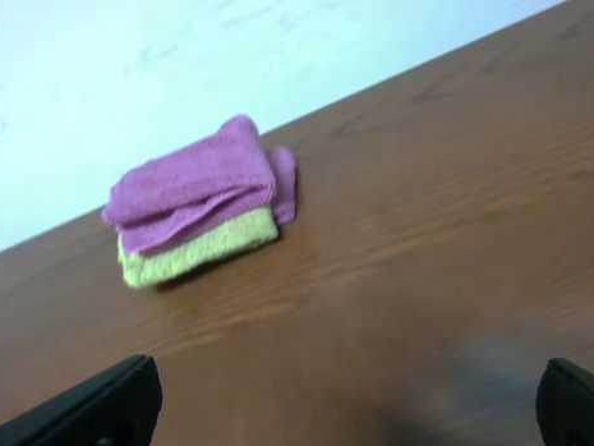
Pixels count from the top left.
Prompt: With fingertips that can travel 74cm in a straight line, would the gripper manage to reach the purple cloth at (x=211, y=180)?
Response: yes

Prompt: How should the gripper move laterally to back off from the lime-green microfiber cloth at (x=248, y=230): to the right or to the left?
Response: right

